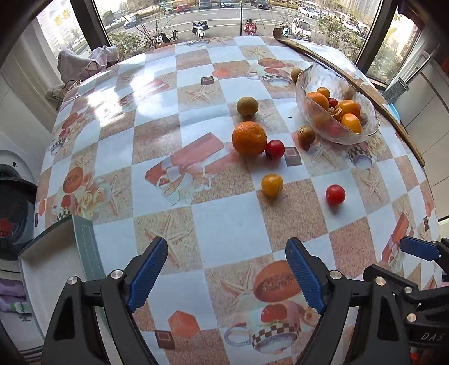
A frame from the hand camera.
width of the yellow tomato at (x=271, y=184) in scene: 2 centimeters
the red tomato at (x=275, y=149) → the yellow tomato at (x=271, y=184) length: 4 centimeters
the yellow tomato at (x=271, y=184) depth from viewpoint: 16 centimeters
